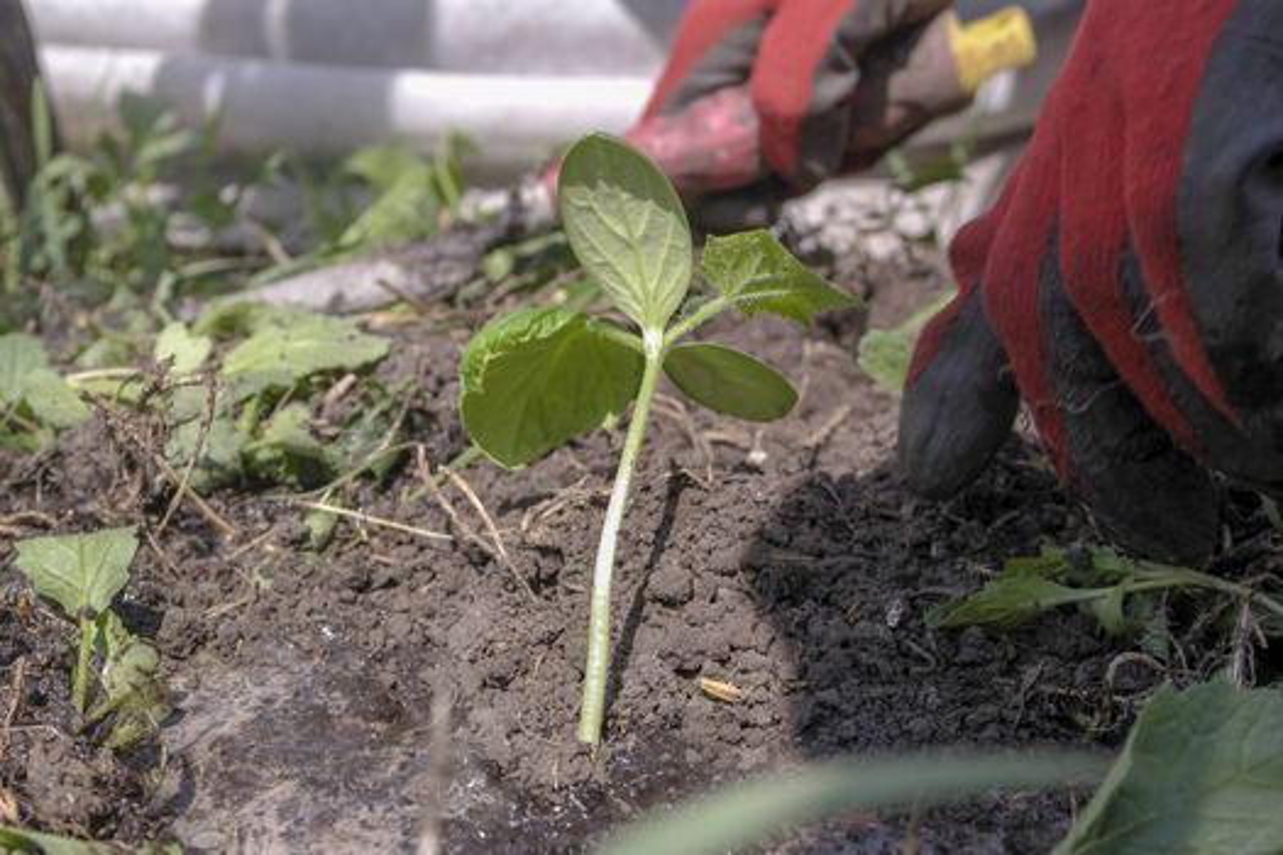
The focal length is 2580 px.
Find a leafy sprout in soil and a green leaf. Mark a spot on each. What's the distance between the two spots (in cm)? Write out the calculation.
Leafy sprout in soil: pixel (617, 360), depth ≈ 52.3 cm
Green leaf: pixel (626, 228), depth ≈ 51.2 cm
Gap in the image plane ≈ 2.6 cm
Depth gap = 52.3 - 51.2 = 1.1 cm
Distance = √(gap in the image plane² + depth gap²) = √(2.6² + 1.1²) = 2.8 cm
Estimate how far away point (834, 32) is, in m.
0.655
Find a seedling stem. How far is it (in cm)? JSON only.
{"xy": [609, 555], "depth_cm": 50.3}
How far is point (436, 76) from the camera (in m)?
0.824
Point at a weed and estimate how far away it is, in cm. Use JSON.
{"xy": [98, 629], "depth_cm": 51.9}
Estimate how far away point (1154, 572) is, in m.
0.512
